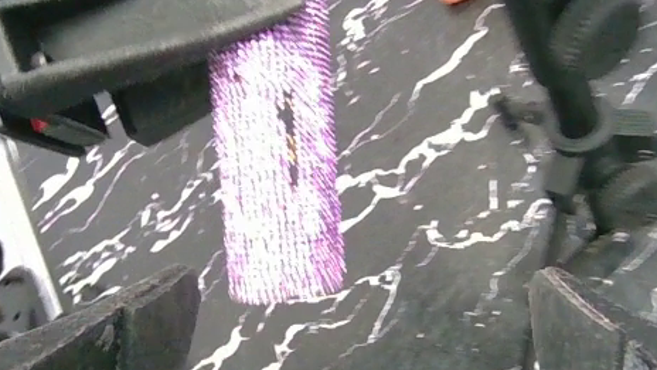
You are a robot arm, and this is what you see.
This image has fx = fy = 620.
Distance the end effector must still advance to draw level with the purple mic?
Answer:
0.065 m
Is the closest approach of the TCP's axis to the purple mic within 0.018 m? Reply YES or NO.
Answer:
NO
